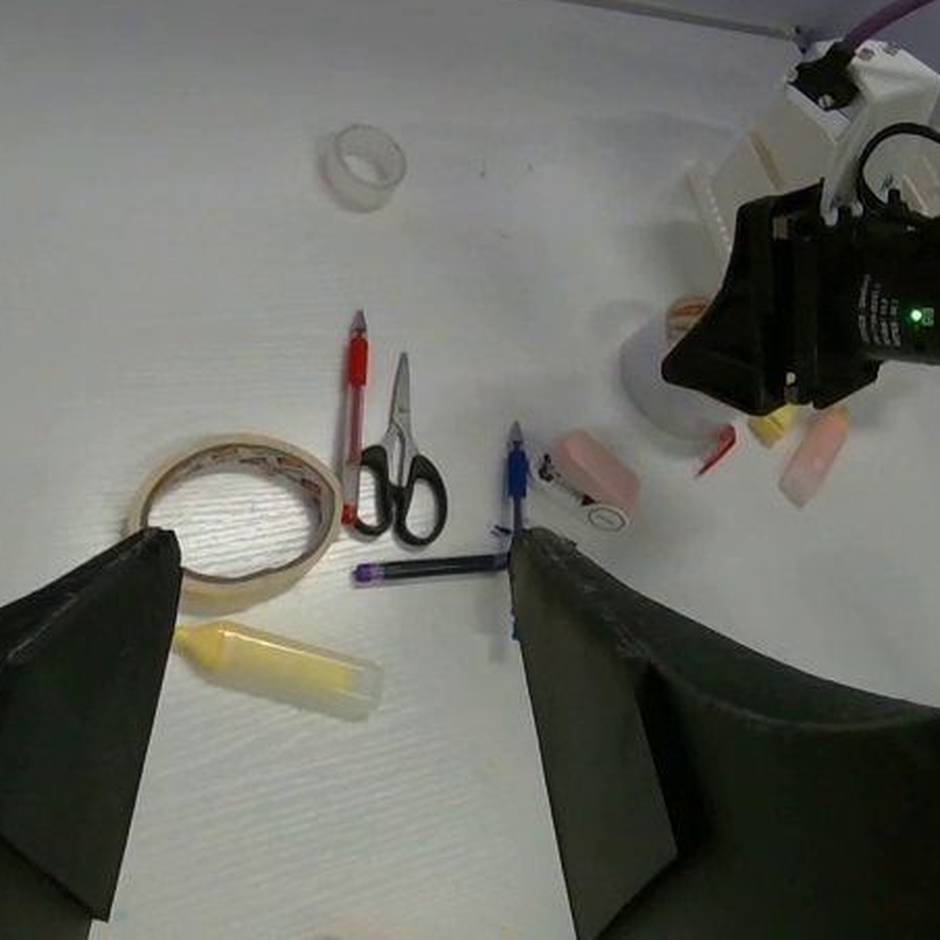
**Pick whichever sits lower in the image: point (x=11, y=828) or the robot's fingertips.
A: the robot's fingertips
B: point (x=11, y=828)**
B

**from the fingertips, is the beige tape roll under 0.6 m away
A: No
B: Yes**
B

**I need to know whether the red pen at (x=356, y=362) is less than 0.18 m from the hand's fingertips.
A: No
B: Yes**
A

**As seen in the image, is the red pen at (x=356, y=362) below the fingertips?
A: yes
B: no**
B

